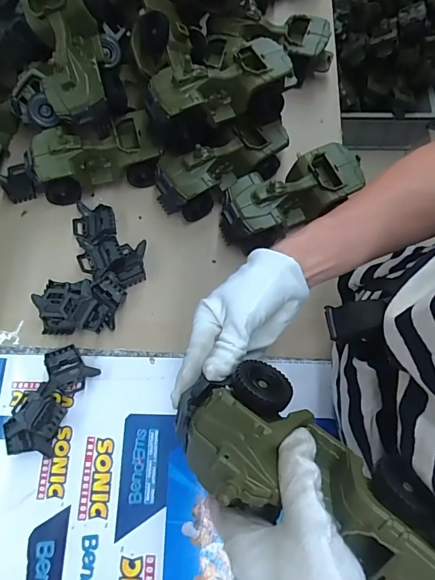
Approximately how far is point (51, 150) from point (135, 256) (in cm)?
16.8

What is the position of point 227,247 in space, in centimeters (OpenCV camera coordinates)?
(1.4, -5.9, 56.9)

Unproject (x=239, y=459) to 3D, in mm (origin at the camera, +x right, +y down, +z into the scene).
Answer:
(15, 110, 269)

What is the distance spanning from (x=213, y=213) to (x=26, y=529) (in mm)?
441

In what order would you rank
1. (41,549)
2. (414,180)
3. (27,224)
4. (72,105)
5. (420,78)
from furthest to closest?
1. (420,78)
2. (27,224)
3. (72,105)
4. (41,549)
5. (414,180)

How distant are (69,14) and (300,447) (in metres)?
0.534

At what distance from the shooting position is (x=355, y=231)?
349mm

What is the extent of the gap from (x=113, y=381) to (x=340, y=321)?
29.6 centimetres

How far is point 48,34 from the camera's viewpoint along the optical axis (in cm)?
50.9

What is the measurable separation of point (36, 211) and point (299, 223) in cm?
36.4

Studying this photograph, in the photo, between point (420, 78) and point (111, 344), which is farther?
point (420, 78)

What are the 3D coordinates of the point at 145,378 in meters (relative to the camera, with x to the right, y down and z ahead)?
(-0.088, 0.109, 0.508)

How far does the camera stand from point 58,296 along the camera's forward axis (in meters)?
0.504

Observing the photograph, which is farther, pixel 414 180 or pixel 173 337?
pixel 173 337

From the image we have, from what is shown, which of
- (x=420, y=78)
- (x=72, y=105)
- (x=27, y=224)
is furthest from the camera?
(x=420, y=78)

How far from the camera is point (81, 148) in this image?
53.4 centimetres

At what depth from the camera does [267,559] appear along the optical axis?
0.781 feet

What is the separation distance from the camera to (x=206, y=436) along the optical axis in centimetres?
28.5

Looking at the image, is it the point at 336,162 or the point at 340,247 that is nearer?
the point at 340,247

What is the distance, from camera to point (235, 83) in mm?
509

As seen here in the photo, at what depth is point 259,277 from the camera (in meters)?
0.336

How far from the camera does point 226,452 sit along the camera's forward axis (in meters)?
0.273

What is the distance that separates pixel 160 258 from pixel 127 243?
4.8 centimetres
